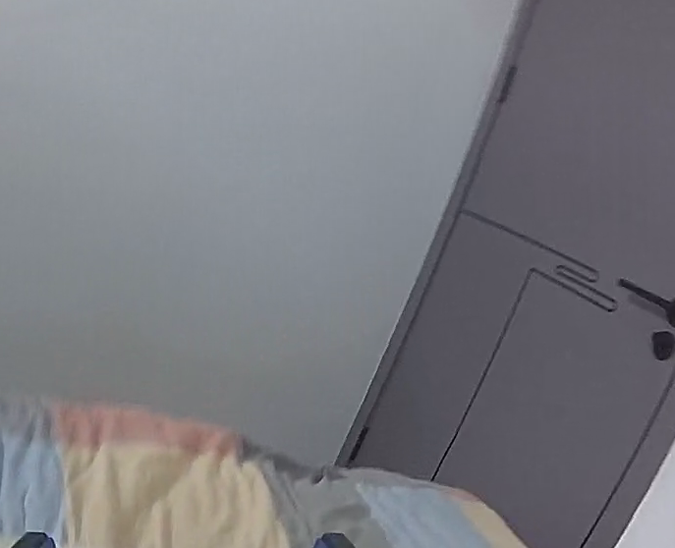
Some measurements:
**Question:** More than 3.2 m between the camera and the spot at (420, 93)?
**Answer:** no

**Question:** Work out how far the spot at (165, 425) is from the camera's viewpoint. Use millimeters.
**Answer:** 830 mm

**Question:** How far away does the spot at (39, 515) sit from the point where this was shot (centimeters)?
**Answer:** 58.7 cm

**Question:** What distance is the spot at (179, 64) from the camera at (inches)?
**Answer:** 63.8 in

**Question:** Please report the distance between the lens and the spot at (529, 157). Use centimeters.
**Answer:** 176.4 cm

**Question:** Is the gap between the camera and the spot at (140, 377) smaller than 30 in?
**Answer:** no

